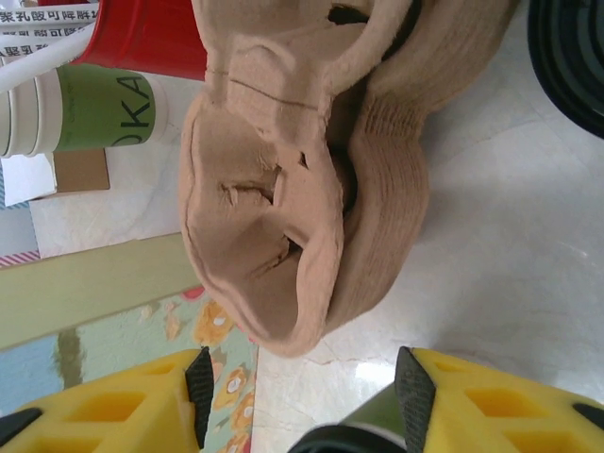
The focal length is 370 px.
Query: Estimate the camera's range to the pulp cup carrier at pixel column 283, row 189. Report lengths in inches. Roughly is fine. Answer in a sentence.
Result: The pulp cup carrier at pixel column 283, row 189 sits 7 in from the camera.
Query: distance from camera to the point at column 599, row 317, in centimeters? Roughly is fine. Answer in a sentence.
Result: The distance between the lens and the point at column 599, row 317 is 16 cm.
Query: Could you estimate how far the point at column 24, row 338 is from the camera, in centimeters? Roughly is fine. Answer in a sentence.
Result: Relative to the camera, the point at column 24, row 338 sits at a depth of 18 cm.
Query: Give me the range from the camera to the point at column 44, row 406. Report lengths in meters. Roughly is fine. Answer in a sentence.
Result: The point at column 44, row 406 has a depth from the camera of 0.06 m.
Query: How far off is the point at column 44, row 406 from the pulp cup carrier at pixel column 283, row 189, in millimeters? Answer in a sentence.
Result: Between the pulp cup carrier at pixel column 283, row 189 and the point at column 44, row 406, the distance is 141 mm.
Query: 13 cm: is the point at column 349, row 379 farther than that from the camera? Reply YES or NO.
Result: YES.
